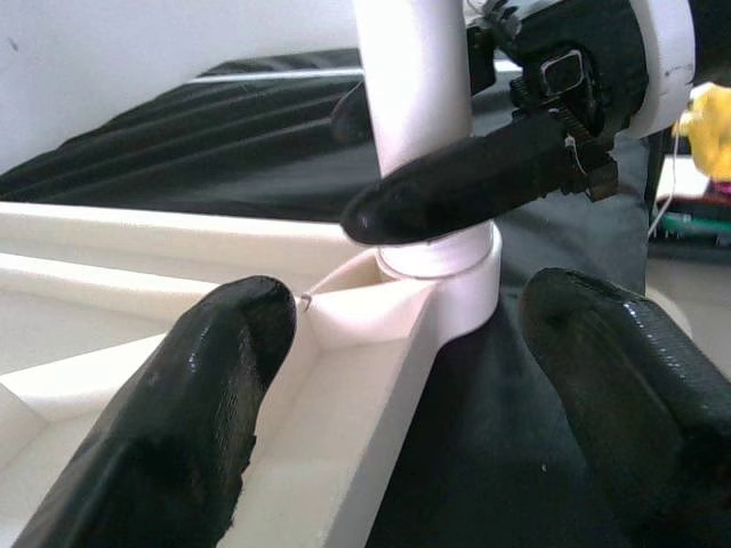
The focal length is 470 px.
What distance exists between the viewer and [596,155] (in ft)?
0.438

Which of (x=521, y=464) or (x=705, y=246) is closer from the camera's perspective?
(x=521, y=464)

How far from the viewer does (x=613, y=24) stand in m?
0.130

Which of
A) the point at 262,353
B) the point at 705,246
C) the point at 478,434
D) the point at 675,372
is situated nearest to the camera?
the point at 675,372

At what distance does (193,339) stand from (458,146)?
0.103 metres

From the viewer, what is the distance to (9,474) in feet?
0.717

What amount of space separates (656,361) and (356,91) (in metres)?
0.167

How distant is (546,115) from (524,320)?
0.229ft

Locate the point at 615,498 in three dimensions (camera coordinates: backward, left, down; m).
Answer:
(-0.071, -0.037, 0.035)

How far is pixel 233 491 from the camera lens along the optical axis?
7.1 cm

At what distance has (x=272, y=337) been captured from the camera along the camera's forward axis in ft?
0.294

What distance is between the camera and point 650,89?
13.6 centimetres

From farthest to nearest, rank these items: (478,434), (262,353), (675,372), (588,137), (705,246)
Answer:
(705,246) > (478,434) > (588,137) > (262,353) > (675,372)

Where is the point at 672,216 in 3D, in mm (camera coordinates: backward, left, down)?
(-847, -543, -103)

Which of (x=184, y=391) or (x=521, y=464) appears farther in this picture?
(x=521, y=464)

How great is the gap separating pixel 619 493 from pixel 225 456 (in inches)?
2.31

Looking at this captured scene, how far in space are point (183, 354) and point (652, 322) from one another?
0.227 ft

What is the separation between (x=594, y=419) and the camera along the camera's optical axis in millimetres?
73

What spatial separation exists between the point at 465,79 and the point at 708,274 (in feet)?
3.025

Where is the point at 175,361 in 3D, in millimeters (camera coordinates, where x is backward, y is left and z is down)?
(-65, 28, 12)

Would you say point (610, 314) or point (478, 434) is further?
point (478, 434)

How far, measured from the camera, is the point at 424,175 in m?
0.140

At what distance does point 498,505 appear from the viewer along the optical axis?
0.167 meters
